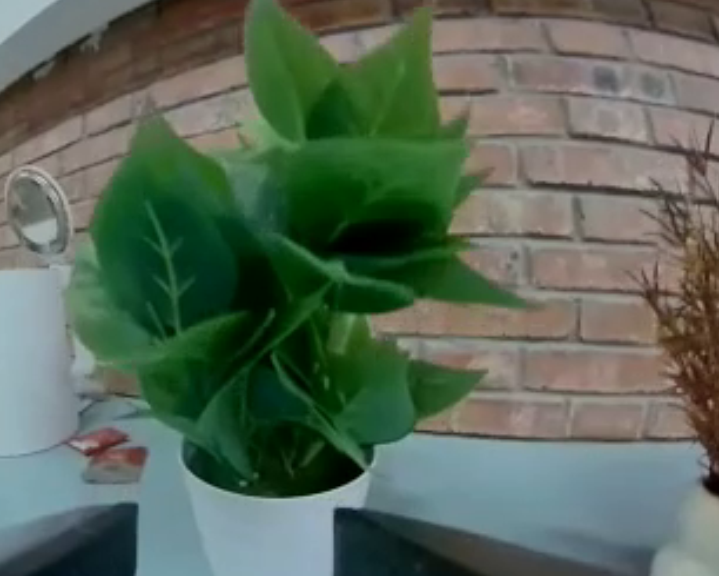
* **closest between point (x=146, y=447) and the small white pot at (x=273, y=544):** The small white pot at (x=273, y=544).
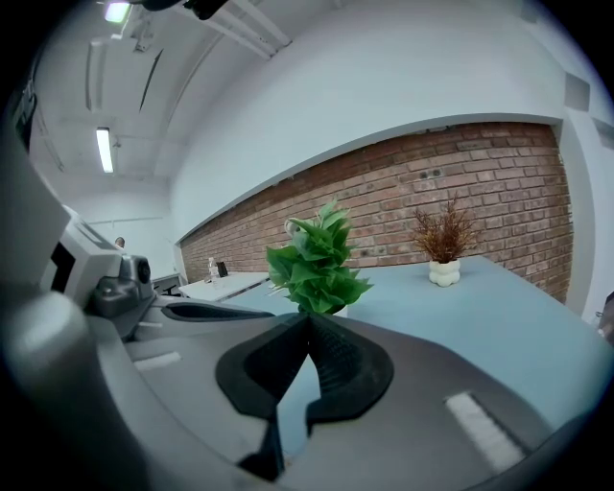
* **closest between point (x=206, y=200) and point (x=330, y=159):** Point (x=330, y=159).
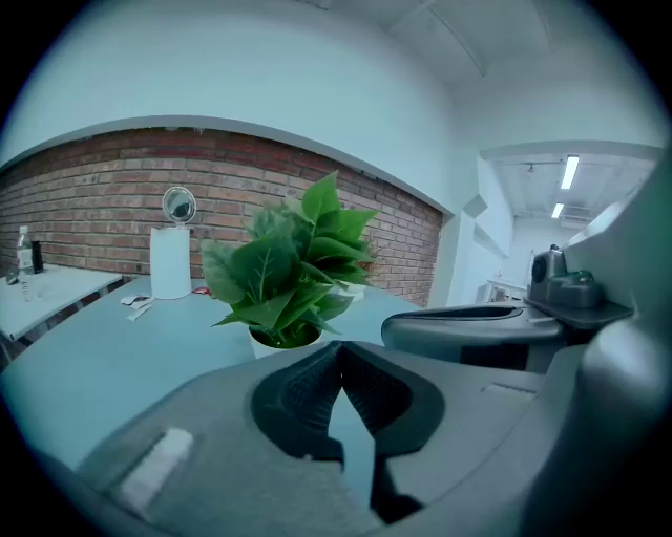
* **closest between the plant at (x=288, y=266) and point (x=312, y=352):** Point (x=312, y=352).
